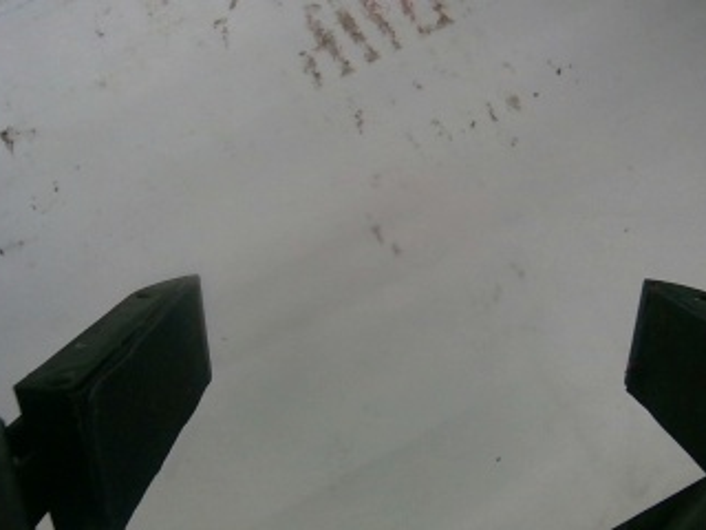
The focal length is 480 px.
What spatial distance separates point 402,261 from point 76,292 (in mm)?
129

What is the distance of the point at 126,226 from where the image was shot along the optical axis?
189mm

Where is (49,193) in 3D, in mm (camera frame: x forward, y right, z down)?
(187, -117, -28)

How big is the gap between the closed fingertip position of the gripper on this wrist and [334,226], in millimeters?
85

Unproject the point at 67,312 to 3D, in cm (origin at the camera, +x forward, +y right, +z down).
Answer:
(19.0, -11.2, 1.9)

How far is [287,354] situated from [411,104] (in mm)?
112

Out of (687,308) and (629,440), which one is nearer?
(687,308)

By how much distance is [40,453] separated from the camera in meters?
0.06

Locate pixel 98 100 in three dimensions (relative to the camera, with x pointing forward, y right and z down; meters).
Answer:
(0.186, -0.097, -0.063)

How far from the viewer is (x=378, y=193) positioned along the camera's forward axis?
0.630 feet

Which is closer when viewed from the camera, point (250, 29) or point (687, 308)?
point (687, 308)

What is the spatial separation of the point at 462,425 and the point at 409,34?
16.1 cm

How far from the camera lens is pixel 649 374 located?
8.7 centimetres

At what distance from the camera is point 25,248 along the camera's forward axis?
18.8cm

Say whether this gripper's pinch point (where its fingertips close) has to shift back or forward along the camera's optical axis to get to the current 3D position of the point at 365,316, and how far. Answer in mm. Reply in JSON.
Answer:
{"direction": "forward", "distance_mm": 82}

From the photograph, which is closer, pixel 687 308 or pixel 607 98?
pixel 687 308

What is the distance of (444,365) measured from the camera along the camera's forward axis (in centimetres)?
19.8

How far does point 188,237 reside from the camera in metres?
0.19

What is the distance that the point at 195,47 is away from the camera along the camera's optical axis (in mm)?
186

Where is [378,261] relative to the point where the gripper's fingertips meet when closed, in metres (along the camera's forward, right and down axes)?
(0.081, -0.003, -0.009)

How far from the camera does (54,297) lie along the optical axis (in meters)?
0.19

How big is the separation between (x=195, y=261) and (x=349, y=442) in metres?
0.10

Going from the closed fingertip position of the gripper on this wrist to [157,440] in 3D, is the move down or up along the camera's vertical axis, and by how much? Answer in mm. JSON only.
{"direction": "down", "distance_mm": 21}

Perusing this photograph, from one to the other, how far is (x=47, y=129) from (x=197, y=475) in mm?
148

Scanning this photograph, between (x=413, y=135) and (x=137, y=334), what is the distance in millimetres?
144
